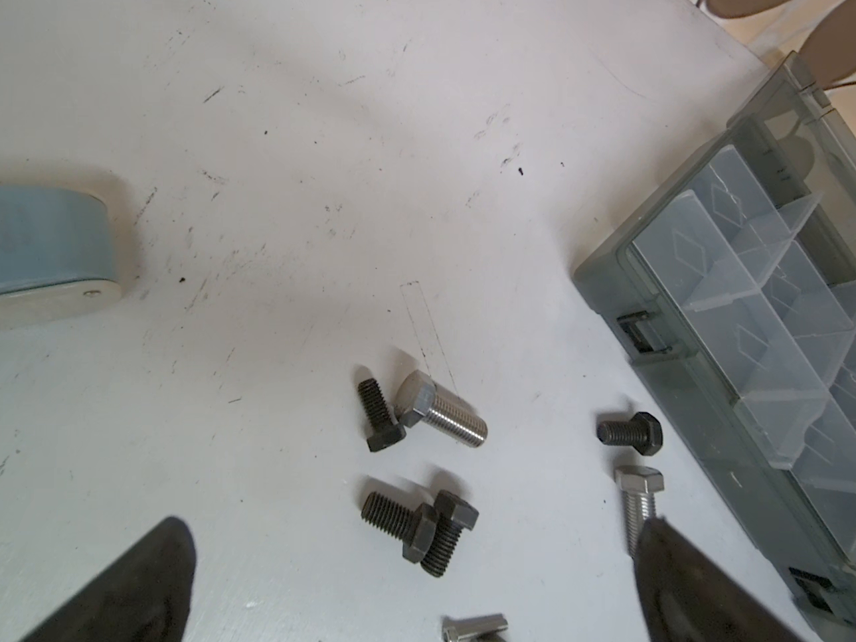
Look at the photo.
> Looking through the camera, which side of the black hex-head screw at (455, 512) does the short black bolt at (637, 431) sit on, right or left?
Right
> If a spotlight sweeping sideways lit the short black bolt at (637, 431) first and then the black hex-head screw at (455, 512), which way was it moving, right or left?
Left
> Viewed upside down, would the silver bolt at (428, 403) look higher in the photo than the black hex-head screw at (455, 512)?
No
